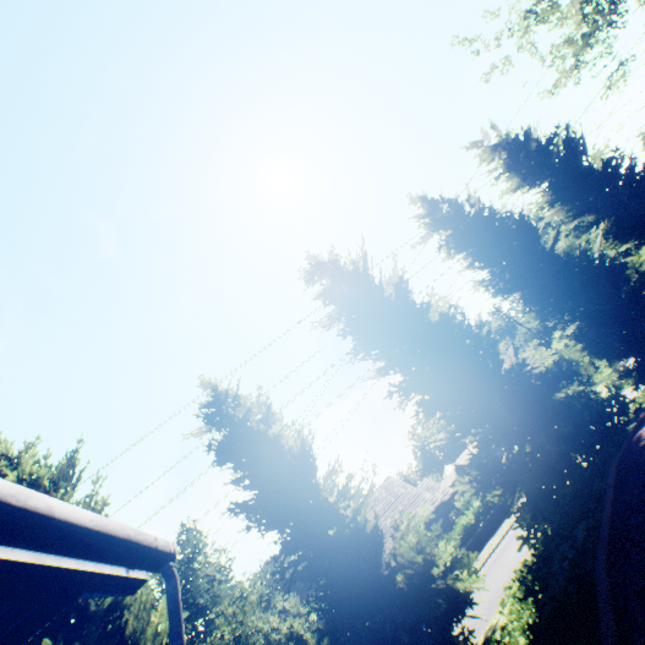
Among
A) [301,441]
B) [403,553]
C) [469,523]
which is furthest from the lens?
[469,523]

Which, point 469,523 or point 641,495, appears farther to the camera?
point 469,523

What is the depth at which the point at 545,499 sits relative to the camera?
29.3ft

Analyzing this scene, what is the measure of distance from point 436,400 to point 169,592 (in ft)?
27.4

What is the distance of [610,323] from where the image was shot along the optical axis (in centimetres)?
1226

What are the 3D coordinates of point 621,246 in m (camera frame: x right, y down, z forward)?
(12.14, -3.06, 15.76)

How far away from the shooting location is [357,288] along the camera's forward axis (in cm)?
1272

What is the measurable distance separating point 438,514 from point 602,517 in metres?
25.1

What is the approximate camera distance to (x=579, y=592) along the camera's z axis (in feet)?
14.9

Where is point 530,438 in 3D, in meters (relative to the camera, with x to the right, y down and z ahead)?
(5.56, 3.11, 10.33)

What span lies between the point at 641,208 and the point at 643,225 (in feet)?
2.48

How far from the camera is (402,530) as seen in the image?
9141mm

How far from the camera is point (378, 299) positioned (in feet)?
40.5

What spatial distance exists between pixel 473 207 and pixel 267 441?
37.4ft

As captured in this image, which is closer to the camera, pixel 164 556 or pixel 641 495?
pixel 164 556

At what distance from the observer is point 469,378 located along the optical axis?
413 inches

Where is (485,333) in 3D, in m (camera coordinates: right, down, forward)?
(4.66, 0.33, 11.12)

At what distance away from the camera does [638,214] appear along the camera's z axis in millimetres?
14221

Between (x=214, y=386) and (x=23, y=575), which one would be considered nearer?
(x=23, y=575)

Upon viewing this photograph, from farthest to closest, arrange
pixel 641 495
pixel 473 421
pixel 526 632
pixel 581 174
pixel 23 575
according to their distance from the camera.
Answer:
pixel 581 174 > pixel 473 421 > pixel 526 632 > pixel 641 495 > pixel 23 575

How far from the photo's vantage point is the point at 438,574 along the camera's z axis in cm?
841

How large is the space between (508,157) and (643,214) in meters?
5.80

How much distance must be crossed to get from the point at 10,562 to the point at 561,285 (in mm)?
13892
